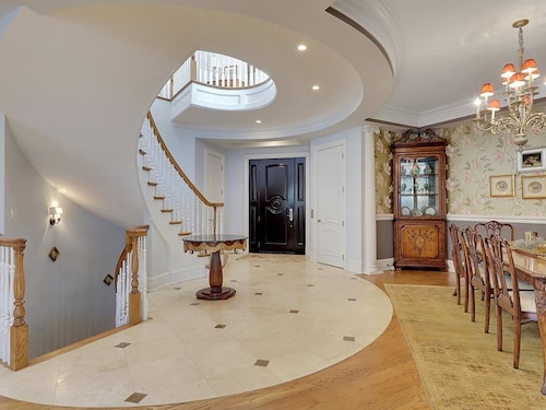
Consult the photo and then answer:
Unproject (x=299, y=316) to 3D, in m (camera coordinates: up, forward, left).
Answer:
(-1.21, 3.55, -0.29)

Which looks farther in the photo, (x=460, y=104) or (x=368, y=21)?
(x=460, y=104)

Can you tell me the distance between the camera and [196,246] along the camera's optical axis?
3990 millimetres

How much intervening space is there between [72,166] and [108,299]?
7.72 ft

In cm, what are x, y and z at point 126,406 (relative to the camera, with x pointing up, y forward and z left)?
(-123, 201, 90)

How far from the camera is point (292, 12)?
2.18 meters

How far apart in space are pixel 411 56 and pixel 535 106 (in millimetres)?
2698

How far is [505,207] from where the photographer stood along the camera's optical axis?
17.0ft

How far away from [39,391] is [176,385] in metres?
0.88

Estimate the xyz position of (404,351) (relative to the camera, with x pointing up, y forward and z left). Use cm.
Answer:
(-123, 277, -111)

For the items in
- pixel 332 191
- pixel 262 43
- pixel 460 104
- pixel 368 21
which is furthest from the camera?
pixel 332 191

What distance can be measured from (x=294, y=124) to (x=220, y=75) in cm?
166

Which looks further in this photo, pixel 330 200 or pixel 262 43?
pixel 330 200

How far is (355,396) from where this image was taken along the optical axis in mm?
2140

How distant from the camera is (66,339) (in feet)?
14.3

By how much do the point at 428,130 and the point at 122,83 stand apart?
5.11 meters

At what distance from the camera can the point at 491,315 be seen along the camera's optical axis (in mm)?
3611

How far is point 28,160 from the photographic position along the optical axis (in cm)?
341

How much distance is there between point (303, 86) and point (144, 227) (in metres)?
2.63

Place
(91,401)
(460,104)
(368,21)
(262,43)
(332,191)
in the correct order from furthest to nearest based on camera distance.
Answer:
(332,191) → (460,104) → (262,43) → (368,21) → (91,401)

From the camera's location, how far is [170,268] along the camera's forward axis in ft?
16.1

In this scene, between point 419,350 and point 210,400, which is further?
point 419,350

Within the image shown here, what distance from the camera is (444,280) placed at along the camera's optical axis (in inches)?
203
